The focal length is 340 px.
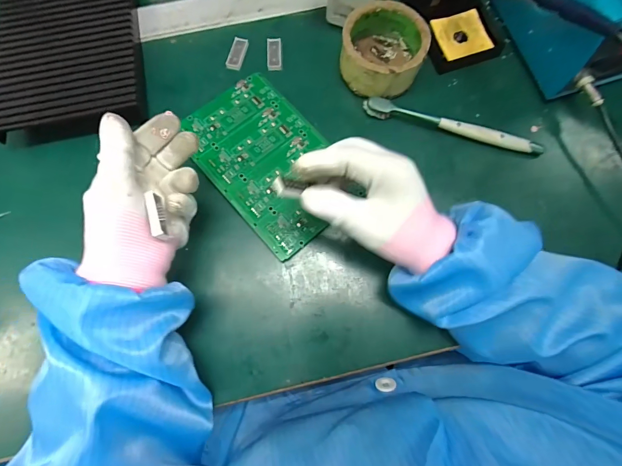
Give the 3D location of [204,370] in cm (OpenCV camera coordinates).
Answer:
(-9.6, 12.4, 31.1)

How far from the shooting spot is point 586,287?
0.851 ft

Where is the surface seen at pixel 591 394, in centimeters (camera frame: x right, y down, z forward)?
(19.4, 11.2, 23.9)

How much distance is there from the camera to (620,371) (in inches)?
9.58

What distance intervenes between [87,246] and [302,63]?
0.285 meters

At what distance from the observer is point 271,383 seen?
12.27 inches

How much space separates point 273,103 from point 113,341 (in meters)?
0.272

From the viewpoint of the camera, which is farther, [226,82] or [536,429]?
[226,82]

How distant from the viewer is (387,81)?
34.6 cm

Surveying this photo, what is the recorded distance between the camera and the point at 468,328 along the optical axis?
289mm

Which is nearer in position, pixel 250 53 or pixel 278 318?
pixel 278 318

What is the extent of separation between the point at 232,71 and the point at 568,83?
0.350 m

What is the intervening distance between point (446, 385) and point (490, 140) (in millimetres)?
247

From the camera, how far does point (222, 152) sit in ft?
1.160

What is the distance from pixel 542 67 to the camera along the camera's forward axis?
0.361 m

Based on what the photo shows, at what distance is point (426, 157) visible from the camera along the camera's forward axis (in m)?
0.355

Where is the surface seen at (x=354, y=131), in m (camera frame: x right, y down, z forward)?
(0.046, -0.107, 0.365)

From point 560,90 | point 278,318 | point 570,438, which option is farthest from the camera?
point 560,90

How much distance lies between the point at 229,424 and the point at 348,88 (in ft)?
1.356

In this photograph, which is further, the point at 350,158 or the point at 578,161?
the point at 578,161

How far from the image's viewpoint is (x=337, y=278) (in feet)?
1.092

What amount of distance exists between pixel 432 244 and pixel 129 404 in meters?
0.236

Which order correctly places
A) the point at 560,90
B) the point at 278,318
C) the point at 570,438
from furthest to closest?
the point at 560,90
the point at 278,318
the point at 570,438
